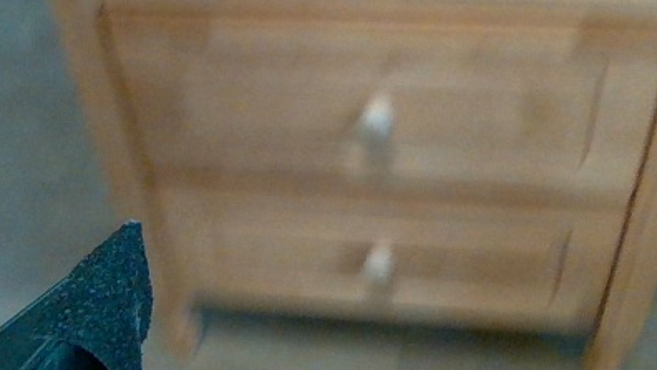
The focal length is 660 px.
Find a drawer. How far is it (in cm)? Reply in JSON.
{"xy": [322, 254], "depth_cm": 55.2}
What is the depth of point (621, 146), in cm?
45.6
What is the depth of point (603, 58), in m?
0.421
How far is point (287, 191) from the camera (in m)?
0.514
